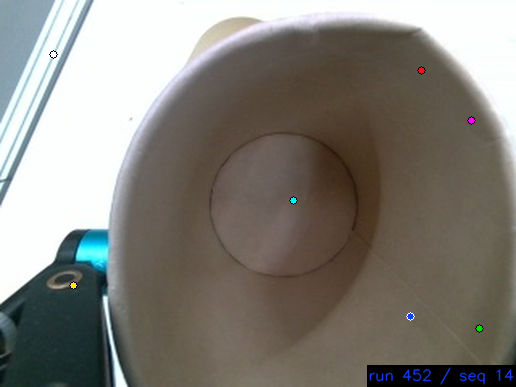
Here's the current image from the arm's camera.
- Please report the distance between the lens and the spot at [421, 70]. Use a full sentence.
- The scene depth at the spot at [421, 70] is 2.5 inches.
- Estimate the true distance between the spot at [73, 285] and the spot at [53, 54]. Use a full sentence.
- Measured point to point, the spot at [73, 285] and the spot at [53, 54] are 45.9 inches apart.
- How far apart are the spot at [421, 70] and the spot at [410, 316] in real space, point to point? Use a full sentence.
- The straight-line distance between the spot at [421, 70] and the spot at [410, 316] is 2.2 inches.
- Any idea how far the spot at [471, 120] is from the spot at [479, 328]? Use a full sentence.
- The segment joining the spot at [471, 120] and the spot at [479, 328] has a length of 1.5 inches.
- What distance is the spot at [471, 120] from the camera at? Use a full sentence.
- The spot at [471, 120] is at a depth of 2.5 inches.
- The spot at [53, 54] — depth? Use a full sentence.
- The distance between the lens and the spot at [53, 54] is 39.4 inches.
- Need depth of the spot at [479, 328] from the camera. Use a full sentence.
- From the lens, the spot at [479, 328] is about 2.6 inches away.
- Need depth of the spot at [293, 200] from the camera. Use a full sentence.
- The image puts the spot at [293, 200] at a depth of 5.0 inches.
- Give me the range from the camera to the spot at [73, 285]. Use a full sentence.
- The camera's distance to the spot at [73, 285] comes out to 2.6 inches.
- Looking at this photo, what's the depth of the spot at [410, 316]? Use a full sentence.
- The distance from the camera to the spot at [410, 316] is 3.3 inches.
